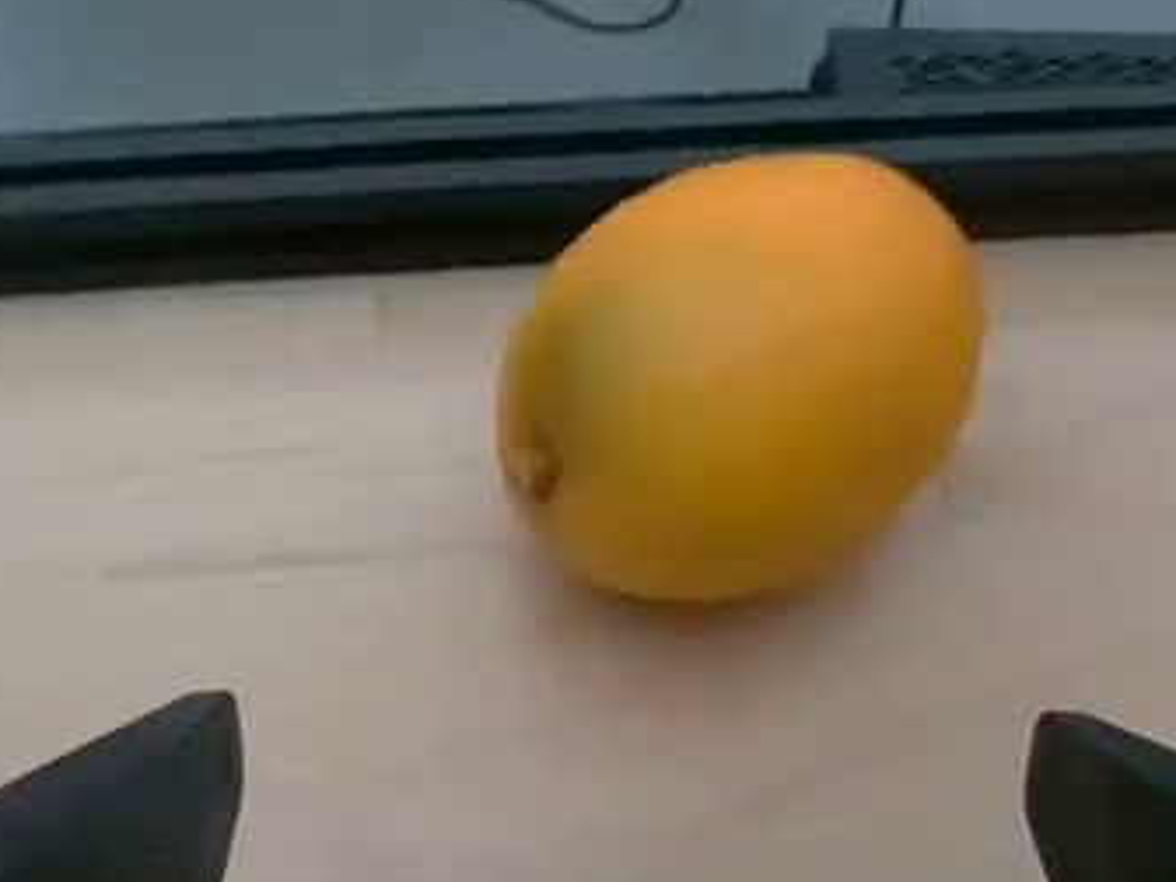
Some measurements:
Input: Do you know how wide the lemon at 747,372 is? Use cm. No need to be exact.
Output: Somewhere near 6 cm.
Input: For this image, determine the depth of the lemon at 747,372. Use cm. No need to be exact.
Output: About 14 cm from the camera.
